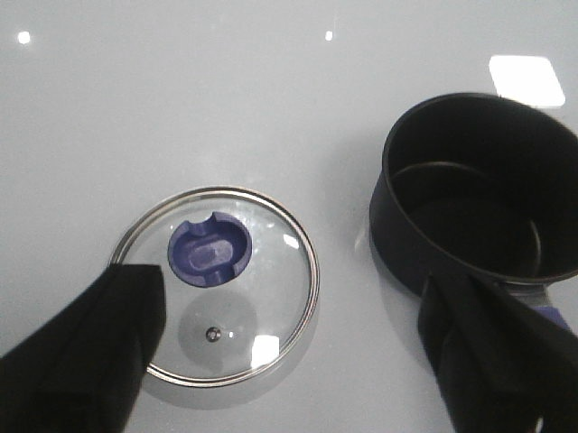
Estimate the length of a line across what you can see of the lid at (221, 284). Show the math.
Physical size ≈ 17.3 cm
Endpoints: (190, 191), (253, 376)
Size in the image = √((253 − 190)² + (376 − 191)²) = 195 px
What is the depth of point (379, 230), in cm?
36.8
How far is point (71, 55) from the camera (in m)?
0.508
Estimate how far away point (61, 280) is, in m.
0.363
